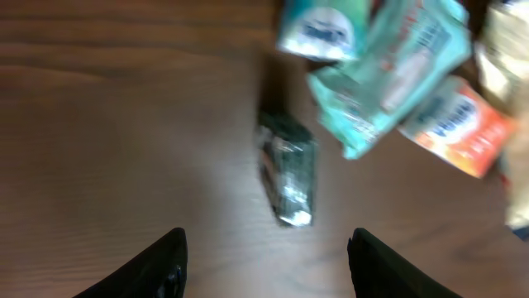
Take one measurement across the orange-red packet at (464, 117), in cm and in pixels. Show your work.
True span ≈ 4.7 cm
Edge pixels: (439, 155), (480, 95)
Apparent span = √((480 − 439)² + (155 − 95)²) = 73 px
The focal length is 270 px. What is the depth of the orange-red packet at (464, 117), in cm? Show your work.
Depth = focal length × true span ÷ apparent span = 270 × 4.7 ÷ 73 = 17.4 cm
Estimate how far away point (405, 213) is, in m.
0.256
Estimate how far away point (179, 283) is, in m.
0.090
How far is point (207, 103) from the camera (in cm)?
19.9
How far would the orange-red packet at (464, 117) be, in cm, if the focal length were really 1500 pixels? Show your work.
Depth = focal length × true span ÷ apparent span = 1500 × 4.7 ÷ 73 = 96.6 cm
